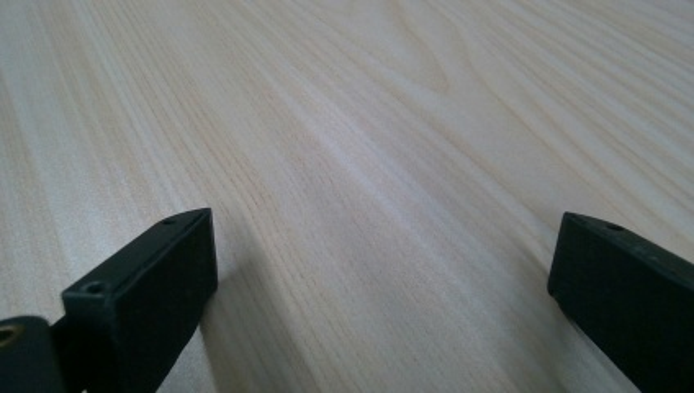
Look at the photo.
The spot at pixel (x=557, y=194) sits 11.0 centimetres from the camera.
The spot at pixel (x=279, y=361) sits 8.9 centimetres from the camera.
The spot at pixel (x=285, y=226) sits 10.6 centimetres from the camera.
